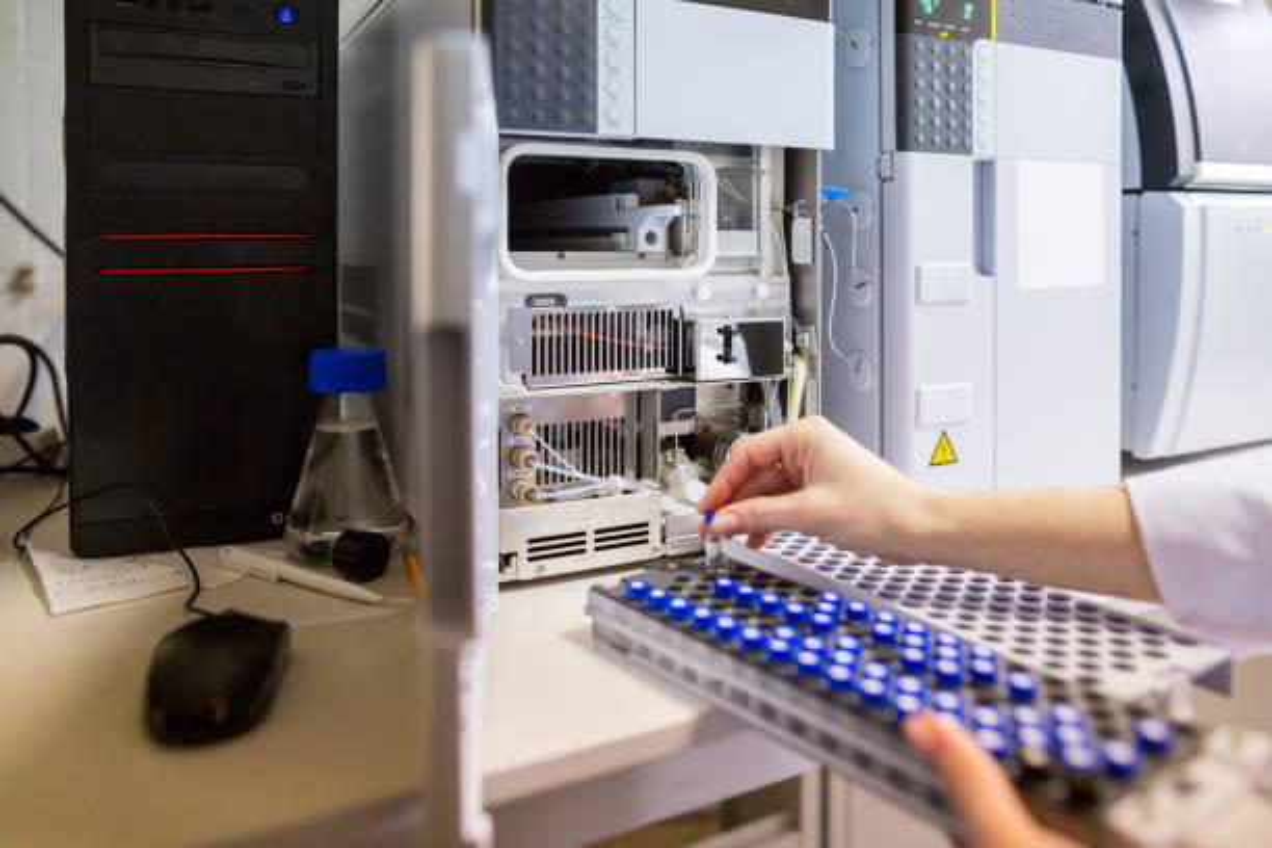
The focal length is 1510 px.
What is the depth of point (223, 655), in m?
0.800
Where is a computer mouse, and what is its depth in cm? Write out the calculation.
Pixel: (215, 678)
Opposite edges: (148, 726), (287, 624)
Size in pixels = √((287 − 148)² + (726 − 624)²) = 172 px
Actual size ≈ 9.0 cm
Distance from the camera = focal length × actual size / size in pixels = 1510 × 9.0 / 172 = 79.0 cm
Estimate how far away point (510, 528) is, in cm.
98.5
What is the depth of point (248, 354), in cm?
105.7
